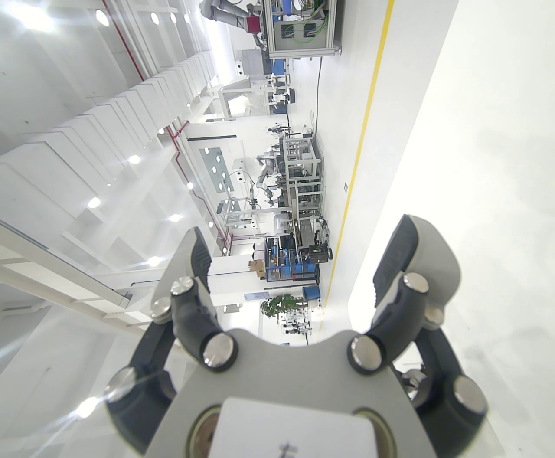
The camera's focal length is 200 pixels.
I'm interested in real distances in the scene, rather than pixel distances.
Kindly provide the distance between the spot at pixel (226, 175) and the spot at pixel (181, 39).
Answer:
Approximately 4.46m
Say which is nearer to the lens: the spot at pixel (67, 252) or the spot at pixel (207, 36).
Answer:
The spot at pixel (67, 252)
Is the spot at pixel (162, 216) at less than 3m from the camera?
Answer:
No
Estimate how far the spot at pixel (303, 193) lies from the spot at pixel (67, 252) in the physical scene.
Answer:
Approximately 4.55m
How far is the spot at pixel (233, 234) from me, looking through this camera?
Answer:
Approximately 8.20m
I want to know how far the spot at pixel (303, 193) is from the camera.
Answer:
Approximately 4.33m
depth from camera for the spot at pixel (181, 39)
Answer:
Approximately 6.25m
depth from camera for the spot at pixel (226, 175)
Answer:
Approximately 7.88m
